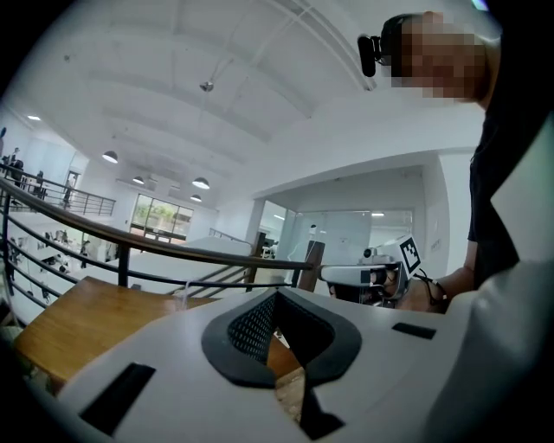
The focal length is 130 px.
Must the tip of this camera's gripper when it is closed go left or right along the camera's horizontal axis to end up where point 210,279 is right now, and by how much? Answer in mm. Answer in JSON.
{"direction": "left", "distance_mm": 1215}

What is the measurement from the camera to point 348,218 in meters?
3.192

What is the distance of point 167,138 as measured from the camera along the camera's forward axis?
3273mm

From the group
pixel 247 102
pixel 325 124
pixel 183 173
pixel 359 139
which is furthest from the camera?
pixel 183 173

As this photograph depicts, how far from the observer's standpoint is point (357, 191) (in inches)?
107.95

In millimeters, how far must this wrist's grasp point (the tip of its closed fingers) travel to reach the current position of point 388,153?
1533

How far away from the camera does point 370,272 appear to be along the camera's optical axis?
0.165 m

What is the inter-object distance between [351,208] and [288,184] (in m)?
1.933

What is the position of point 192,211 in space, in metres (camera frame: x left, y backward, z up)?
(4.678, -6.653, 0.598)

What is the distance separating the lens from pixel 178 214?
20.799ft

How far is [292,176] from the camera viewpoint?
2.097m

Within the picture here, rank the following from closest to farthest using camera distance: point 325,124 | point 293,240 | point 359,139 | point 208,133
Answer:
point 359,139
point 325,124
point 208,133
point 293,240

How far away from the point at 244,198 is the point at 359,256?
3.511 meters

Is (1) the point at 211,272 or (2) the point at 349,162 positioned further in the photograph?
(1) the point at 211,272

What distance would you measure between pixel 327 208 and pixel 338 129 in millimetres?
2453

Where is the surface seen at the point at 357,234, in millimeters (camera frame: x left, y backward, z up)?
(-1987, -2902, -313)

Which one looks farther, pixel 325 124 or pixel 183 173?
pixel 183 173

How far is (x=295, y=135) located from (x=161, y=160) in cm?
594.9

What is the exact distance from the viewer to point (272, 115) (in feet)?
7.813

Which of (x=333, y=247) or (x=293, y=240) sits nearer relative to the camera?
(x=333, y=247)

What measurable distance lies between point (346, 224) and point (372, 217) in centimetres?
67.7

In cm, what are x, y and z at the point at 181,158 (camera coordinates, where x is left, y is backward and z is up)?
(389.1, -441.2, 262.0)

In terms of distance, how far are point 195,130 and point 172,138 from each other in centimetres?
117.2

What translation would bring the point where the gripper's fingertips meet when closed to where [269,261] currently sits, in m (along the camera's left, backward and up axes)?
(0.062, -1.015, -0.296)

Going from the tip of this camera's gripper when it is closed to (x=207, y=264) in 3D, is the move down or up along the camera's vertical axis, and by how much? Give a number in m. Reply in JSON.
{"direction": "down", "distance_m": 0.711}

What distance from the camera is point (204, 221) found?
688.3 cm

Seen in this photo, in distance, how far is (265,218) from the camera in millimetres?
5877
